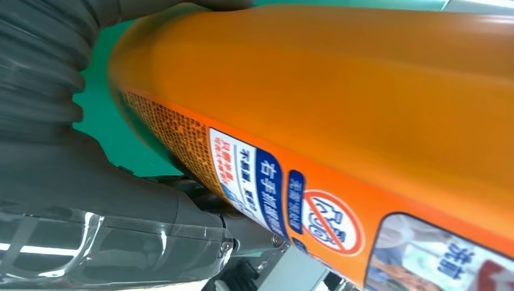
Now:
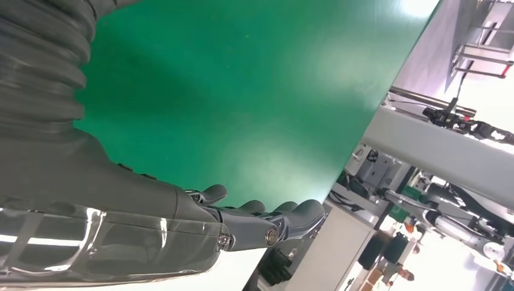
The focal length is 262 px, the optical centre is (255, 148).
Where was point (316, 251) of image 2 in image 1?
[284, 267]
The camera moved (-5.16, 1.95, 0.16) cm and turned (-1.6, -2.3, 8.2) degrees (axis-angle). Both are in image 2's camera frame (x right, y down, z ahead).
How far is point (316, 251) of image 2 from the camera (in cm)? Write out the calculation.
Same point in image 1: (284, 267)
Lens distortion: small
Corrected for the turn = (284, 267) rotated by (1.6, 2.3, -8.2) degrees = (310, 253)
Parallax in x = 310 - 316 = -6 px, too small to triangulate
Estimated depth ≈ 231.5 cm
